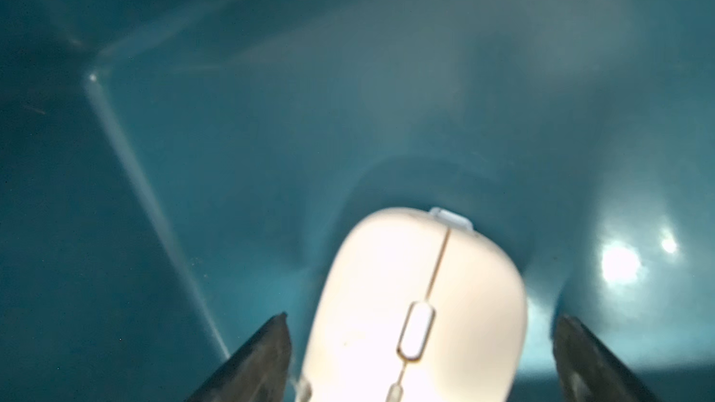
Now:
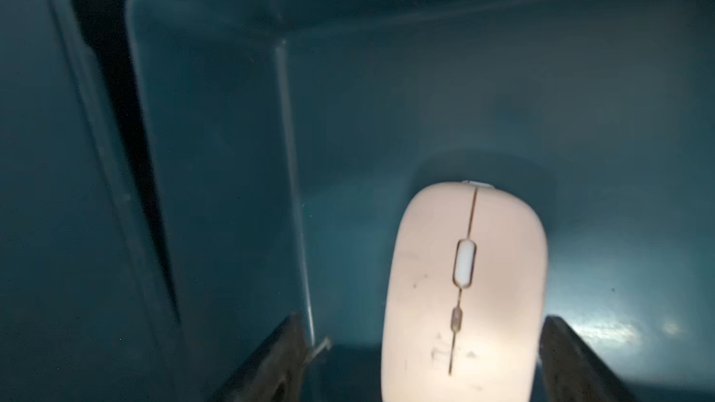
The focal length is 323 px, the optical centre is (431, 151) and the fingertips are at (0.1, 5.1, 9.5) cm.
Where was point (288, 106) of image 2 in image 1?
[135, 153]
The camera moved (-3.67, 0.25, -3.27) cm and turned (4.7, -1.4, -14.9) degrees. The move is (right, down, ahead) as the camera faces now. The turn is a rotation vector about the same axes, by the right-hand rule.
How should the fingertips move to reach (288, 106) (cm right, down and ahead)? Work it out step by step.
In image 1: (135, 153)
Lens distortion: small
Corrected for the turn = (135, 153) rotated by (-4.7, 1.4, 14.9) degrees = (156, 106)
Parallax in x = 156 - 288 = -132 px
Pixels from centre = 156 - 431 = -275 px
Depth = (focal length * move right - pixels from centre * move ahead) / parallax = (323 * (-3.67) - (-275) * (-3.27)) / (-132) = (-1185.41 - 899.25) / (-132) = -2084.66 / (-132) = 15.8 cm
Right of the camera ~ -6.9 cm
Down from the camera ~ -2.0 cm
Offset = (right, down, depth) - fingertips = (-6.9, -2.0, 15.8) - (0.1, 5.1, 9.5) = (-7.0, -7.1, 6.3) cm
Would the fingertips close on that exact spot? no
